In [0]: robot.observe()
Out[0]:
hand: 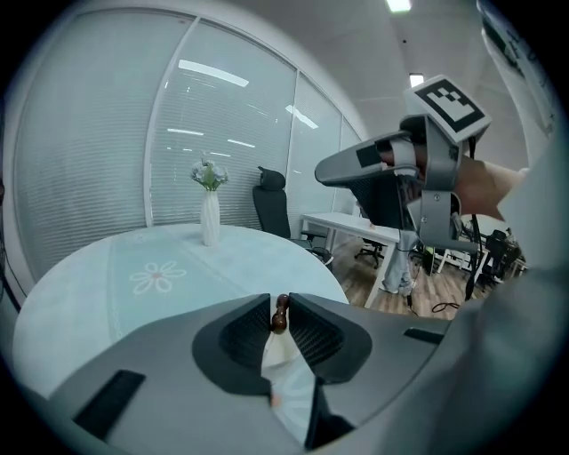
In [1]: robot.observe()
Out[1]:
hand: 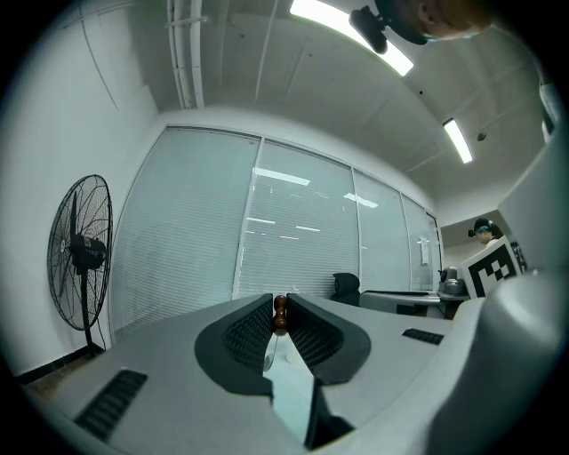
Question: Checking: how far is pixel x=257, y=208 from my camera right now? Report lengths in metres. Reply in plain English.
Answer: Around 1.04m.

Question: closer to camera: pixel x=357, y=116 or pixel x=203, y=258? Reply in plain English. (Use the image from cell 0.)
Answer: It's pixel x=203, y=258.

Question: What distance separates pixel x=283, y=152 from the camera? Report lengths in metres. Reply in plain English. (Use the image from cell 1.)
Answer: Pixel x=283, y=152 sits about 1.27m away.

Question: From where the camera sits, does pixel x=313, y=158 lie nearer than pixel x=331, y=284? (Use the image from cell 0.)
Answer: no

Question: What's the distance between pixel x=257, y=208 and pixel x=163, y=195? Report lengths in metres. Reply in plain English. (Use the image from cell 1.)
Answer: About 0.78m.

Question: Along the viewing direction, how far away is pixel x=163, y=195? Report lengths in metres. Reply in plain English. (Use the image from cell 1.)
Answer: Depth: 0.85m.

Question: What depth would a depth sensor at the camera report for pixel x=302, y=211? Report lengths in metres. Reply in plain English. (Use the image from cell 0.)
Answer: Approximately 1.58m.

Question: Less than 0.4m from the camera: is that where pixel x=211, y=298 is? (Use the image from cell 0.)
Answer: yes

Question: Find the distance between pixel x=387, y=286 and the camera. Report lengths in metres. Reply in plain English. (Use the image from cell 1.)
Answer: Roughly 1.25m from the viewpoint.

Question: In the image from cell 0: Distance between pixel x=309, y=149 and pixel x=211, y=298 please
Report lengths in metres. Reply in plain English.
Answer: ~1.61m

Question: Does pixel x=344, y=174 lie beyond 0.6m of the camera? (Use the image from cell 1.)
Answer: yes

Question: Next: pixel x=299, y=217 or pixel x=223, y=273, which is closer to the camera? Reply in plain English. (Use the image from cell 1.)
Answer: It's pixel x=223, y=273.

